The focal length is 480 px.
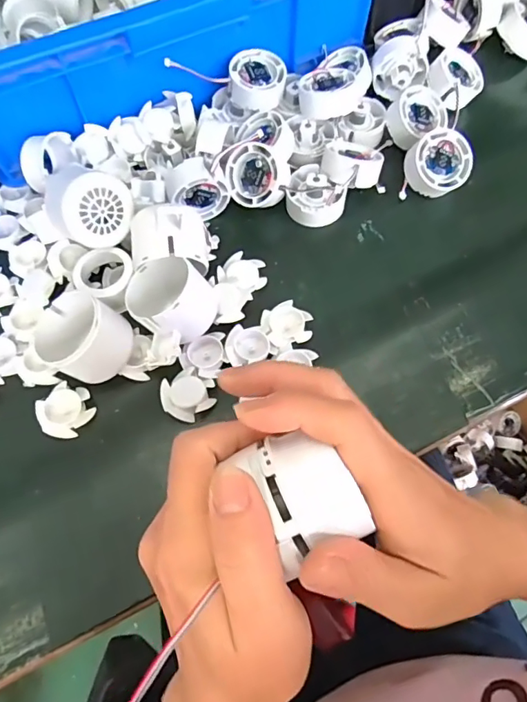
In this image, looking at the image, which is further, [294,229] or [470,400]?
[294,229]

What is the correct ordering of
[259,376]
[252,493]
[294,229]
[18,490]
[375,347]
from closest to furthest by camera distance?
[252,493] → [259,376] → [18,490] → [375,347] → [294,229]

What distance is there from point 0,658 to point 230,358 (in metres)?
0.243

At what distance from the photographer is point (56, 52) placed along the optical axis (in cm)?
38.0

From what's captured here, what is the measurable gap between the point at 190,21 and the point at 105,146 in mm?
129

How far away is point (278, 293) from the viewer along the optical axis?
1.348ft

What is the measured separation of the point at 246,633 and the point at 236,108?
0.454m

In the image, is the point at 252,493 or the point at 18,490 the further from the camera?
the point at 18,490

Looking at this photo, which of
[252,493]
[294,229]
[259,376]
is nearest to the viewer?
[252,493]

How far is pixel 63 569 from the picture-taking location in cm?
32.4

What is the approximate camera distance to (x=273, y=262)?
1.397 ft

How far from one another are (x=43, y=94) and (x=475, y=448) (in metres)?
0.912

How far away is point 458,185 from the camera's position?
0.436 metres

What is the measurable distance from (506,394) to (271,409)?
0.860 ft

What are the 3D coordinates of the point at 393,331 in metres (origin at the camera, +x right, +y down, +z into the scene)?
(0.108, -0.016, 0.399)

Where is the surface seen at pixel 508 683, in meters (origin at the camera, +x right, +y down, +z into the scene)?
(0.112, 0.153, 0.222)

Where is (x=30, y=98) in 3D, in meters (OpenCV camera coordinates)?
(-0.194, -0.210, 0.399)

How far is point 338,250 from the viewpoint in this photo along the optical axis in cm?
43.3

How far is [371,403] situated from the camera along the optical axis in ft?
1.201

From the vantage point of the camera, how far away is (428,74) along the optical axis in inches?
18.84

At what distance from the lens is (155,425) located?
0.363 metres

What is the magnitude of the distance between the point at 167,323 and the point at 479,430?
808 mm

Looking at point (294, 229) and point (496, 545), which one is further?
point (294, 229)
